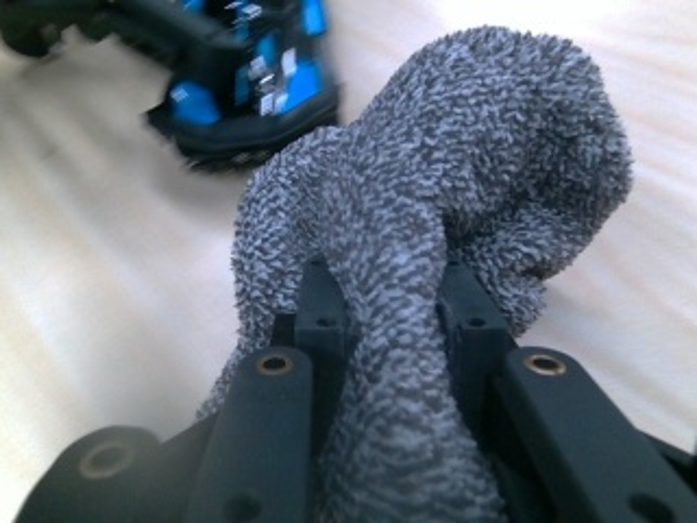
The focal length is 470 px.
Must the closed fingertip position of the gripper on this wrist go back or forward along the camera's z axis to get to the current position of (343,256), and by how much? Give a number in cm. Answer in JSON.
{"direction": "back", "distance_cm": 2.9}

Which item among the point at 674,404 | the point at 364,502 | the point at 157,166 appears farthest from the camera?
the point at 157,166

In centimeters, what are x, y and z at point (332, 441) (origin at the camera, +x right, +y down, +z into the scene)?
(-0.2, 2.7, 7.0)

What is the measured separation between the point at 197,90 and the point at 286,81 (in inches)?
1.20

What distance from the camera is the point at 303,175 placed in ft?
0.342

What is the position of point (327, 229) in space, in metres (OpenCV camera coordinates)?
(-0.004, -0.006, 0.091)

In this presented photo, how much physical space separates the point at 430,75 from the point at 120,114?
6.63 inches

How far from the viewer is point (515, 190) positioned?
0.096m

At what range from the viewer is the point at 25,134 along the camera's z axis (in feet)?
0.676

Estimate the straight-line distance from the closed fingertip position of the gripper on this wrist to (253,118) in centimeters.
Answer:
8.1

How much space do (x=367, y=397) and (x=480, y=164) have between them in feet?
0.152

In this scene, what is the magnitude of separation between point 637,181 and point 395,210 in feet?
0.420

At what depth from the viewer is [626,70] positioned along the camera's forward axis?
19.4 centimetres

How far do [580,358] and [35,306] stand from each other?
179 millimetres

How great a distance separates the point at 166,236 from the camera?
17.2cm

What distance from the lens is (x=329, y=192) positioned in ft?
0.305

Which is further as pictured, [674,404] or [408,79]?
[674,404]

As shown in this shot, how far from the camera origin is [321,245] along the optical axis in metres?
0.093

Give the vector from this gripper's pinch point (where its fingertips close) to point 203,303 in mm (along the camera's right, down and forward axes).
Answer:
(-55, 6, 45)

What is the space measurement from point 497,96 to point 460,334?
0.146 feet

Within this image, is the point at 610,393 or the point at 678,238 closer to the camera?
the point at 610,393

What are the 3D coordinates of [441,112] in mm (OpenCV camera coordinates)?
(17, -27, 86)

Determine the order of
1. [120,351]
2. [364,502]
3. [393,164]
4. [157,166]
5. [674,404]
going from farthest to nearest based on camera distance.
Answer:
[157,166]
[120,351]
[674,404]
[393,164]
[364,502]

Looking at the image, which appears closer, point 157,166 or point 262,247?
point 262,247

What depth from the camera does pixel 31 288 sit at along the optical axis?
166mm

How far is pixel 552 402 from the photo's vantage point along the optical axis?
0.062 m

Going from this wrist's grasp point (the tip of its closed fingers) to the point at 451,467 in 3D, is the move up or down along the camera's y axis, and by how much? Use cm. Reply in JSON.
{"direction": "down", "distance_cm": 1.9}
